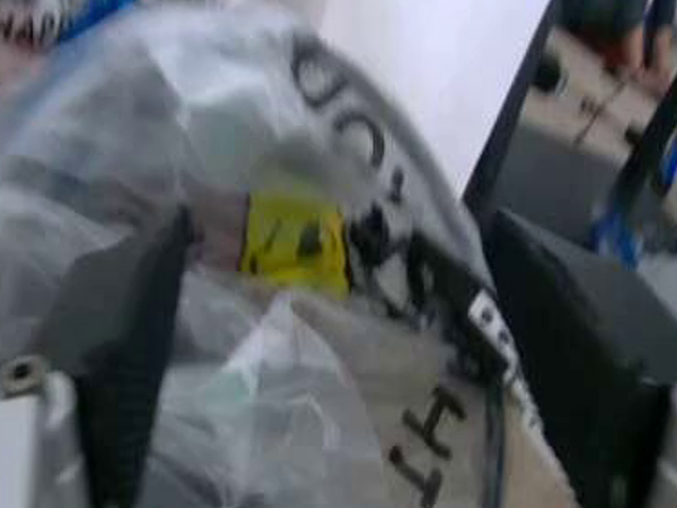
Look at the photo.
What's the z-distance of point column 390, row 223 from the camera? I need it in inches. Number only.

10.9

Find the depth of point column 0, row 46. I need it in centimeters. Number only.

36.7

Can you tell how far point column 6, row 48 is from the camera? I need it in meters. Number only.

0.370

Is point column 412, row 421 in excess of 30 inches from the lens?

No.

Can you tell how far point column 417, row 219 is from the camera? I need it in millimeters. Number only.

279

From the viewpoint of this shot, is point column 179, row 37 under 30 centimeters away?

Yes.

